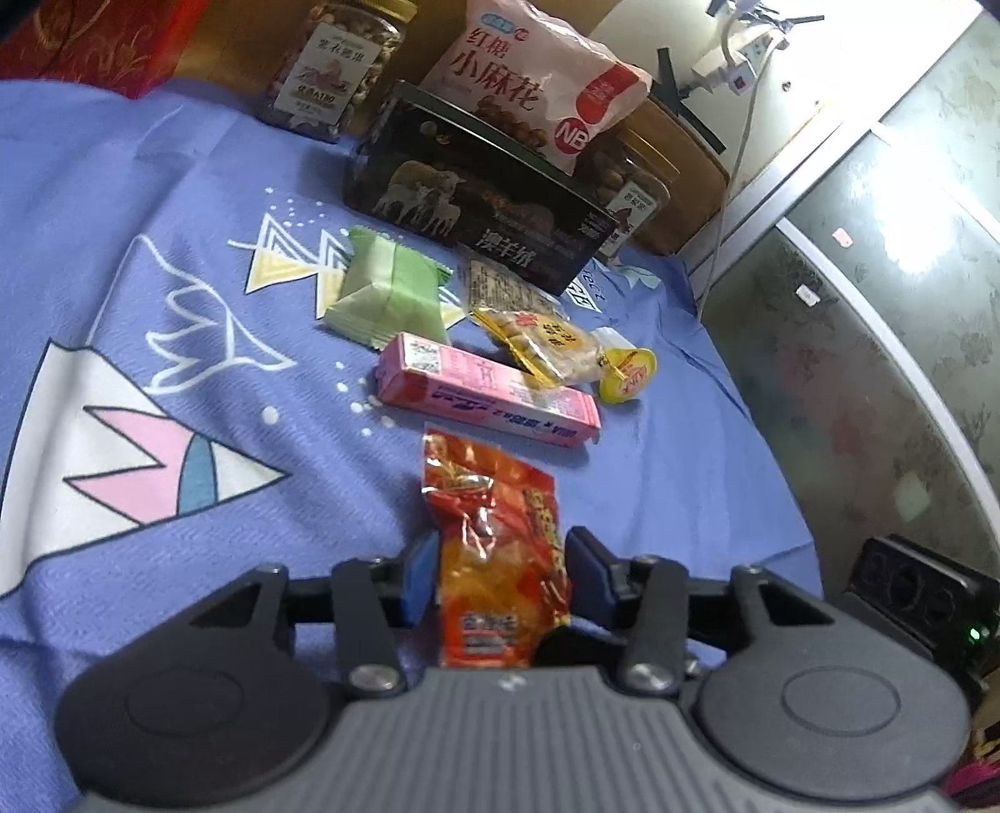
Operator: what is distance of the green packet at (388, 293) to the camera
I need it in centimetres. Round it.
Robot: ~20 cm
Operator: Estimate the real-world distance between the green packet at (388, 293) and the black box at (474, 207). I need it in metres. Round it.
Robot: ~0.14 m
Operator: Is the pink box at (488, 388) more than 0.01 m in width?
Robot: yep
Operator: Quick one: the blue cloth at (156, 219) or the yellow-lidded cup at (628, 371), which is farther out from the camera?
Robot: the yellow-lidded cup
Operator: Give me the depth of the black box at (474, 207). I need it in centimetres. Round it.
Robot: ~30 cm
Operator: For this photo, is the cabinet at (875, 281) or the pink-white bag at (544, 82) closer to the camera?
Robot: the pink-white bag
